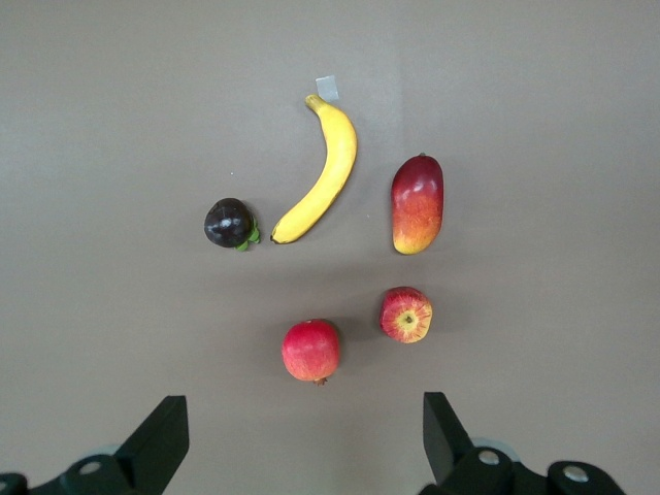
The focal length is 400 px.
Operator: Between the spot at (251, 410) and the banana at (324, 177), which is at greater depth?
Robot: spot at (251, 410)
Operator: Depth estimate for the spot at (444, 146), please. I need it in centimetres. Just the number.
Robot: 50.7
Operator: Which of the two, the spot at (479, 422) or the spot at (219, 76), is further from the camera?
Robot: spot at (479, 422)
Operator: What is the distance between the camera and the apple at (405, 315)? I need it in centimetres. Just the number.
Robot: 48.9
